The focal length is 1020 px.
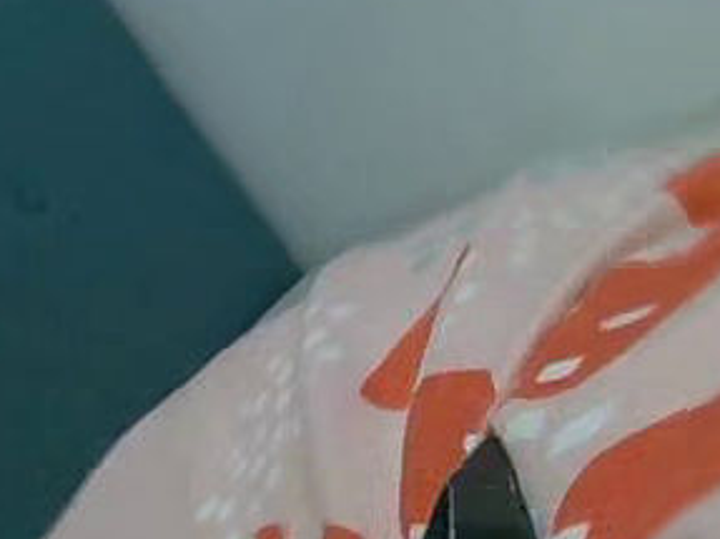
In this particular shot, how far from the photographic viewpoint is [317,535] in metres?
0.142

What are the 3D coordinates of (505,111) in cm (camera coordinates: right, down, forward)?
(12.2, -13.2, 85.6)

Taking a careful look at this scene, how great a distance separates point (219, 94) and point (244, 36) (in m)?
0.074

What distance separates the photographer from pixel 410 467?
12.9cm

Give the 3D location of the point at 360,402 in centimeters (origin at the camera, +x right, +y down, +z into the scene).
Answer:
(0.0, 2.0, 15.5)

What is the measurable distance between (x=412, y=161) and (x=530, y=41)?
6.23 inches

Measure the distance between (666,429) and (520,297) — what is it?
0.169ft

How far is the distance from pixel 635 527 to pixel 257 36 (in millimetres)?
912

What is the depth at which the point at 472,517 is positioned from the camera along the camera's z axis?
0.288 feet

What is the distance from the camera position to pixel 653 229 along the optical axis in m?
0.135

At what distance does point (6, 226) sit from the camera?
999 mm

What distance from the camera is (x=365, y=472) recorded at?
0.462 feet

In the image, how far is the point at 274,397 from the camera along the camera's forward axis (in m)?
0.182

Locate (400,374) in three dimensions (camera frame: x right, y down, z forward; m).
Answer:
(0.006, 0.016, 0.152)

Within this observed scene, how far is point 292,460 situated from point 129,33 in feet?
3.348

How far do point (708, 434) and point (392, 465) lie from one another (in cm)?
6.7

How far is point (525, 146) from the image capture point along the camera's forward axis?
861 mm

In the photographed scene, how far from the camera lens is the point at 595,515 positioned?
8.3 cm
